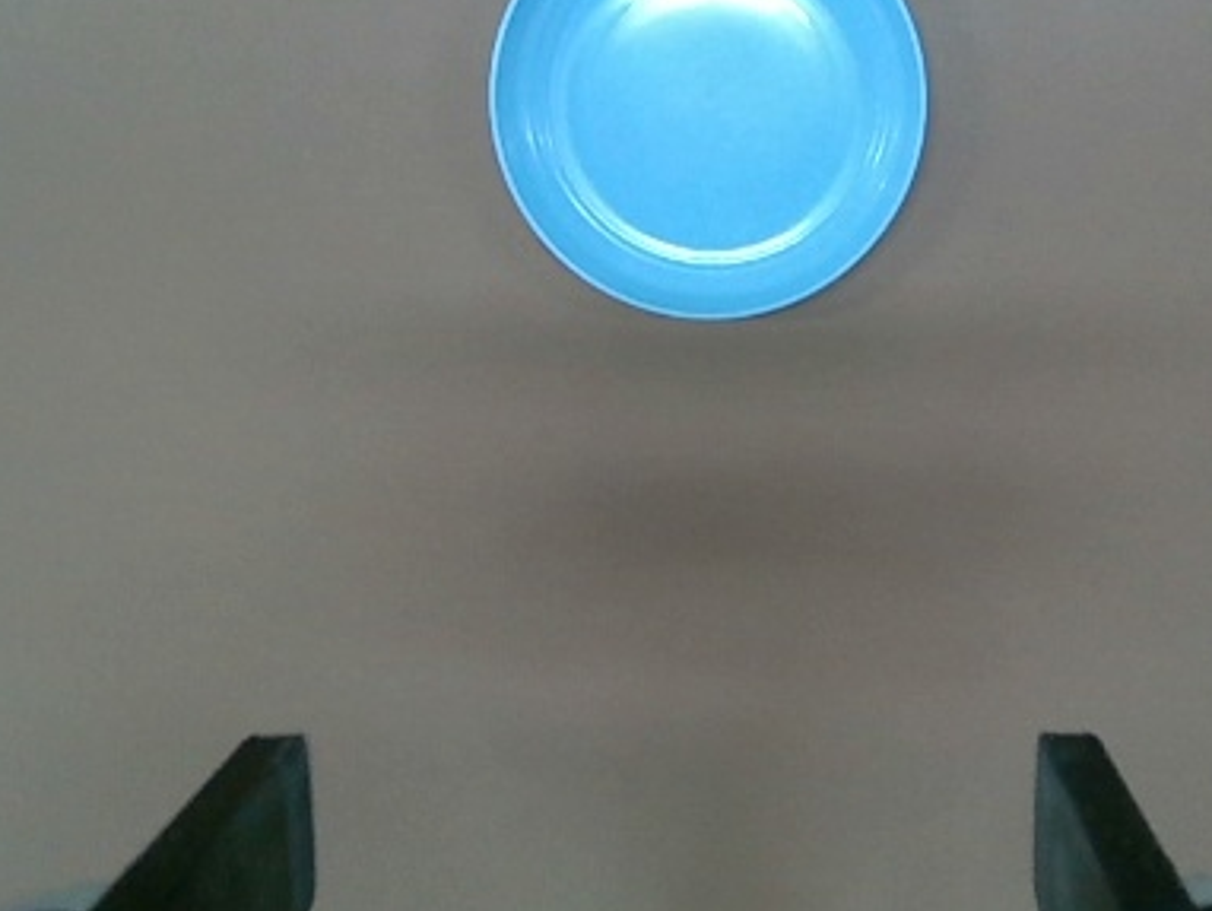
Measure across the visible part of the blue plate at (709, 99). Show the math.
Actual size ≈ 19.8 cm
Opposite edges: (490, 99), (928, 99)
Apparent size = 928 − 490 = 438 px
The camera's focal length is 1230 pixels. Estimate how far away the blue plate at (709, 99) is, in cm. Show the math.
Distance = focal length × actual size ÷ apparent size = 1230 × 19.8 ÷ 438 = 55.6 cm
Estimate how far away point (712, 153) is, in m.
0.575
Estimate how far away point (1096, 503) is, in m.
0.605
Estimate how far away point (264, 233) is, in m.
0.597
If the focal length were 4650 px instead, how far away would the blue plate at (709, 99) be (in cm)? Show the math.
Distance = focal length × actual size ÷ apparent size = 4650 × 19.8 ÷ 438 = 210.2 cm
